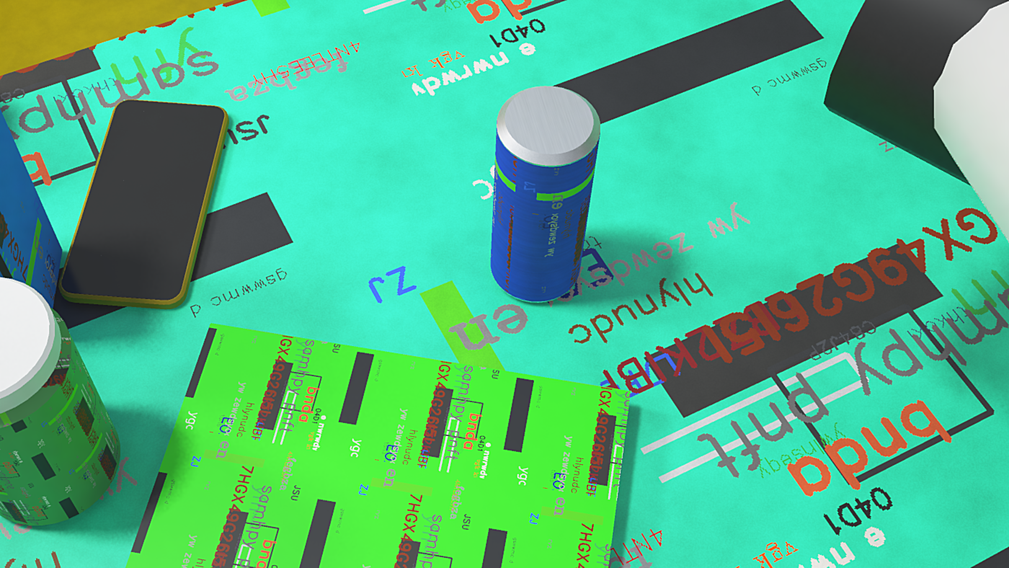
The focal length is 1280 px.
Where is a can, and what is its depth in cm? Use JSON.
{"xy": [542, 191], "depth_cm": 65.3}
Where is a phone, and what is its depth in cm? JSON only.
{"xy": [145, 205], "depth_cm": 76.4}
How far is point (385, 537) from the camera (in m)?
0.644
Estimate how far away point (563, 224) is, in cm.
68.1
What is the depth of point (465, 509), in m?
0.654
